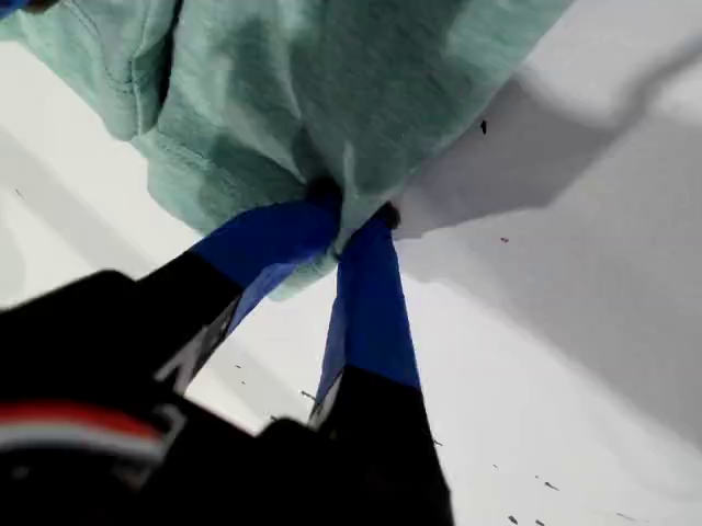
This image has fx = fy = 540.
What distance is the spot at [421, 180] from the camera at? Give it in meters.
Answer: 0.142
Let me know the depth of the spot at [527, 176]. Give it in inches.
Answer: 5.0
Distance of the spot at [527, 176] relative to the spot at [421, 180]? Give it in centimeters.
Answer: 2.7
